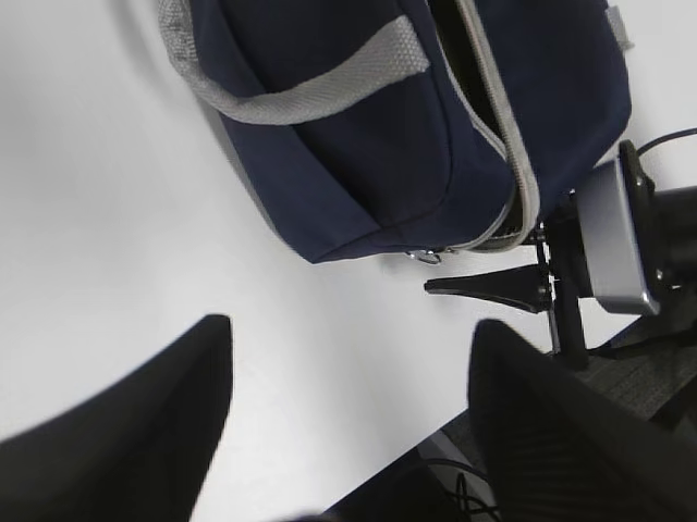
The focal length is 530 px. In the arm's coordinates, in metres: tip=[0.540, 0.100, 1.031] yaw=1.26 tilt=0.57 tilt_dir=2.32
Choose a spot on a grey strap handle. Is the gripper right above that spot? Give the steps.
Grey strap handle: pixel (390, 57)
Spot straight below the gripper: (237, 331)
Error right in the picture ~ 0.030 m
Error up in the picture ~ 0.108 m
Picture right, in the arm's axes = (cos(yaw), sin(yaw)) = (cos(1.26), sin(1.26)) = (0.306, 0.952)
Picture up, in the arm's axes = (-sin(yaw), cos(yaw)) = (-0.952, 0.306)
Move = error right * picture right + error up * picture up = 0.030 * (0.306, 0.952) + 0.108 * (-0.952, 0.306) = (-0.094, 0.062) m
New position = tip + move = (0.540, 0.100) + (-0.094, 0.062) = (0.446, 0.162) m
Length of the move = sqrt((-0.094)**2 + 0.062**2) = 0.113 m
Lined up (within 0.02 m)? 0.113 >= 0.02, so no
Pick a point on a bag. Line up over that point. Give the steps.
Bag: pixel (395, 125)
Spot straight below the gripper: (237, 331)
Error right in the picture ~ 0.042 m
Error up in the picture ~ 0.091 m
Picture right, in the arm's axes = (cos(yaw), sin(yaw)) = (cos(1.26), sin(1.26)) = (0.306, 0.952)
Picture up, in the arm's axes = (-sin(yaw), cos(yaw)) = (-0.952, 0.306)
Move = error right * picture right + error up * picture up = 0.042 * (0.306, 0.952) + 0.091 * (-0.952, 0.306) = (-0.074, 0.068) m
New position = tip + move = (0.540, 0.100) + (-0.074, 0.068) = (0.466, 0.168) m
Length of the move = sqrt((-0.074)**2 + 0.068**2) = 0.100 m
Already lined up (within 0.02 m)? 0.100 >= 0.02, so no
